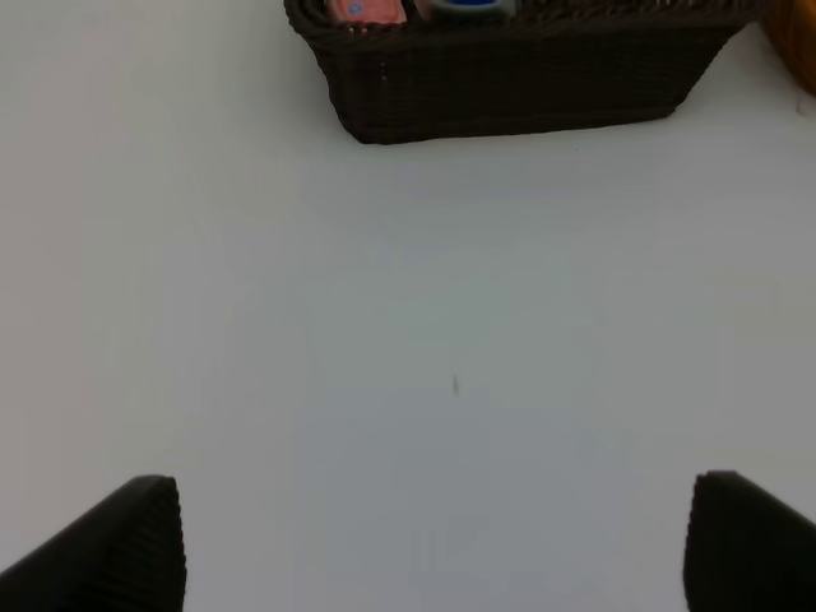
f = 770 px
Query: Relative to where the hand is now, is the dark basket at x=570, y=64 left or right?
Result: right
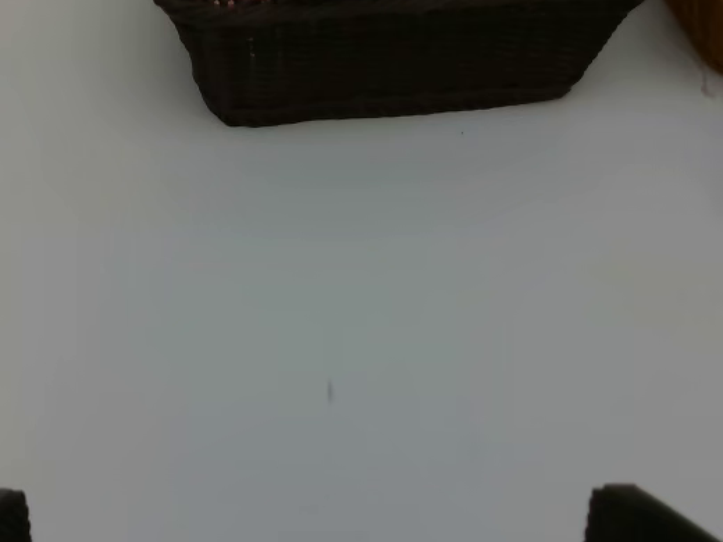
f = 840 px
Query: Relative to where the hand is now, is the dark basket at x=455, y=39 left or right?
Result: right
